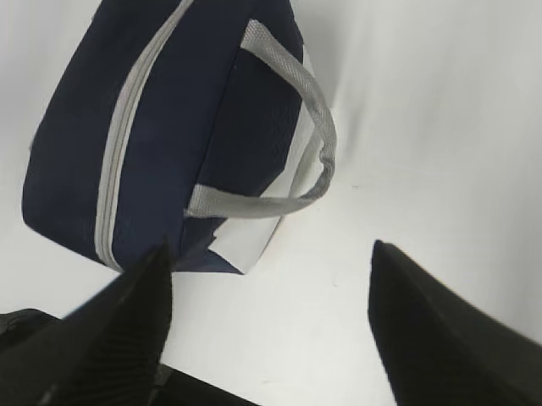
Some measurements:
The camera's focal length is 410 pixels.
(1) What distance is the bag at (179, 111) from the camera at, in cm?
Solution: about 25.3 cm
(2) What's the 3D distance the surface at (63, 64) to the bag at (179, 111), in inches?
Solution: about 15.6 in
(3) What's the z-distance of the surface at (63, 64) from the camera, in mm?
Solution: about 559 mm
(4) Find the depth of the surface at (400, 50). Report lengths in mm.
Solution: about 443 mm
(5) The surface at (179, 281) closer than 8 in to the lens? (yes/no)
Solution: no
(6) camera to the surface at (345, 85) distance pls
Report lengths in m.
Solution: about 0.454 m
